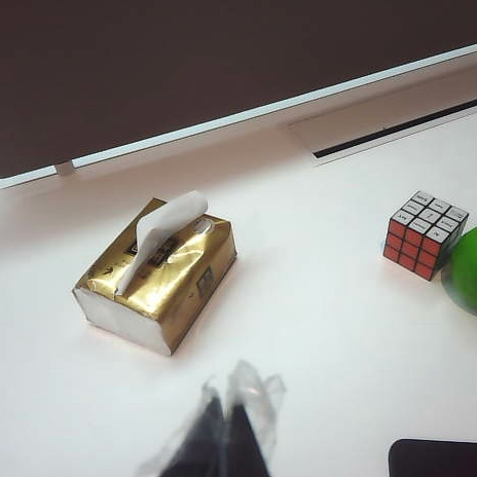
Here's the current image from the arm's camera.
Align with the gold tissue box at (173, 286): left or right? left
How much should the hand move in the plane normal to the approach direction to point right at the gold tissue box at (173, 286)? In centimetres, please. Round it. left: 8 centimetres / down: 17 centimetres
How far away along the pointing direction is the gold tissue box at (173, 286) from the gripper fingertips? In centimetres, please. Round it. 28 centimetres
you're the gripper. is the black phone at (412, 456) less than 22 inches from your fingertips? yes
